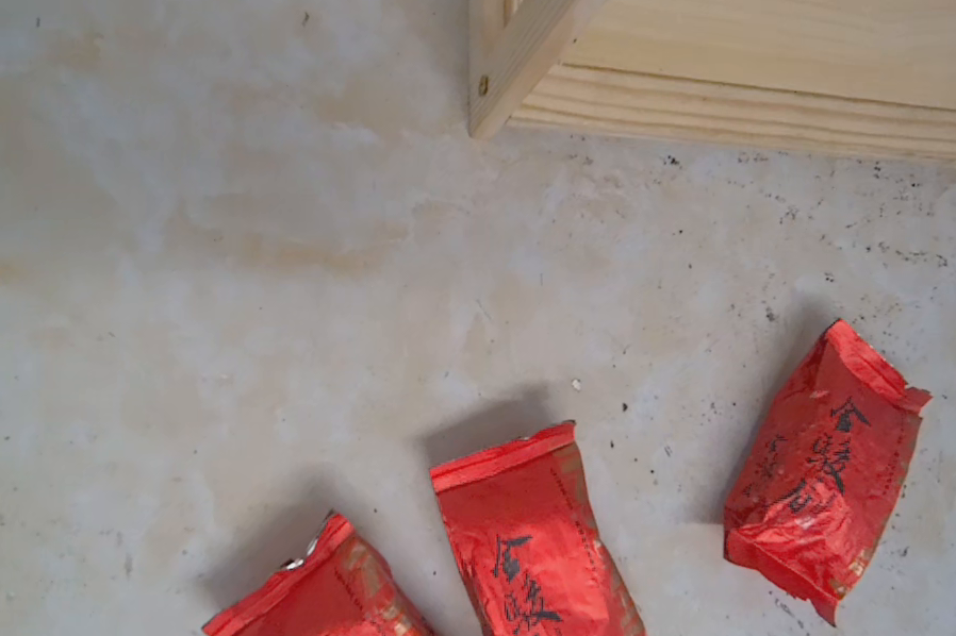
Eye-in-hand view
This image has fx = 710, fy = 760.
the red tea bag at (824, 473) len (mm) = 91
